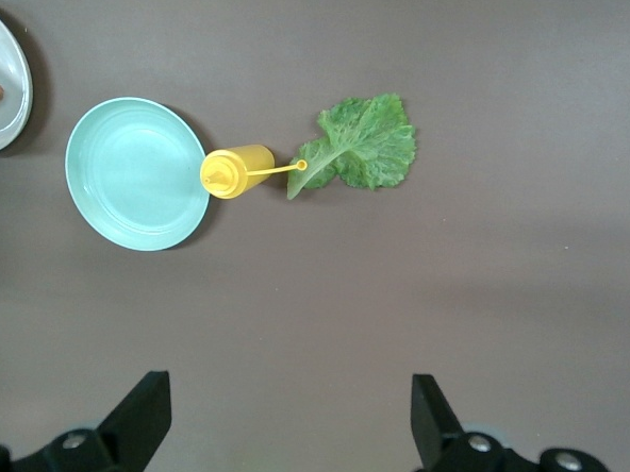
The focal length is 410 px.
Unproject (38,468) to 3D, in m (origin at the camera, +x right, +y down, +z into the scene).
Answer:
(-0.066, 0.056, 0.100)

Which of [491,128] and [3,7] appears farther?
[3,7]

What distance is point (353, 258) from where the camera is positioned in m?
0.550

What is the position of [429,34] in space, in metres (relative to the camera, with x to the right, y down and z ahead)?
(0.131, -0.232, 0.466)

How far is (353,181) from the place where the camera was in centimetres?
52.1

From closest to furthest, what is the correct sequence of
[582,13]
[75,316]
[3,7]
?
[582,13] → [3,7] → [75,316]

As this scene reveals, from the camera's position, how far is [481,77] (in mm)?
470

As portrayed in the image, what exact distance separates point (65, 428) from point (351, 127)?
0.683 meters

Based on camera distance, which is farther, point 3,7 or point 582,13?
point 3,7

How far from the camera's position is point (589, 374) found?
54.5 cm

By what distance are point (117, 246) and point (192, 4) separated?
33.9 centimetres

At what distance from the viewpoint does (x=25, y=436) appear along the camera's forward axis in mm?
713

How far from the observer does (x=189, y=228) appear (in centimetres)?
54.5

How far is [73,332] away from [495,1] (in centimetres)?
73.4

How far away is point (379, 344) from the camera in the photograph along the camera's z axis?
57.7 centimetres

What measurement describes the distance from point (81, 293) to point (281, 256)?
31.9cm

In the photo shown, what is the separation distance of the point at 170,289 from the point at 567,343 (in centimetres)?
55.3

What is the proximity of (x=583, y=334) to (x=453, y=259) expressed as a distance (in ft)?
0.655

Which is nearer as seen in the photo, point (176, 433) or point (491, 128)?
point (491, 128)

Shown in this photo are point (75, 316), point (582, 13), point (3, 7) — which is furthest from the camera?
point (75, 316)

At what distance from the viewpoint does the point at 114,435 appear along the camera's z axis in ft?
0.374

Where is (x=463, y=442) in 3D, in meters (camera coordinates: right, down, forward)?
(0.038, 0.053, 0.105)

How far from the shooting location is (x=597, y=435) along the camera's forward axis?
0.566m
